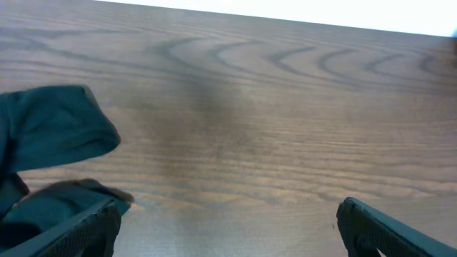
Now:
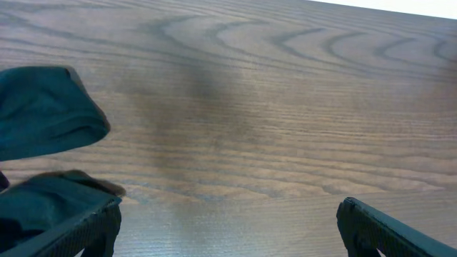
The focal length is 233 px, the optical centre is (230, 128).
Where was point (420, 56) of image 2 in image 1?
[409, 70]
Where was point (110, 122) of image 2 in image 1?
[120, 135]
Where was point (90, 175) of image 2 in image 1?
[102, 184]
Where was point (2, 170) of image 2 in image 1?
[23, 179]
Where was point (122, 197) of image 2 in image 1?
[131, 203]
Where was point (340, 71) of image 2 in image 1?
[333, 85]
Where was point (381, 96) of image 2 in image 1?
[372, 108]
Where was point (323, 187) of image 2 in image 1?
[319, 194]
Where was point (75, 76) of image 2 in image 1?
[89, 93]
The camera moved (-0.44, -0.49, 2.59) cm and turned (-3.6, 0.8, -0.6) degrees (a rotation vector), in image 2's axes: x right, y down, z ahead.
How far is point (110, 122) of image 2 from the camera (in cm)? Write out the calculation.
In image 1: (120, 135)
Lens distortion: small
With the camera's turn undone = (120, 135) rotated by (3.6, -0.8, 0.6) degrees = (116, 119)
Disparity in x = 116 - 110 = 6 px, too small to triangulate
Depth by eye ≈ 29.5 cm
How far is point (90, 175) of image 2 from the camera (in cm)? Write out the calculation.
In image 1: (102, 184)
Lens distortion: small
With the camera's turn undone = (102, 184) rotated by (3.6, -0.8, 0.6) degrees = (99, 168)
Disparity in x = 99 - 90 = 9 px, too small to triangulate
Depth by eye ≈ 27.1 cm
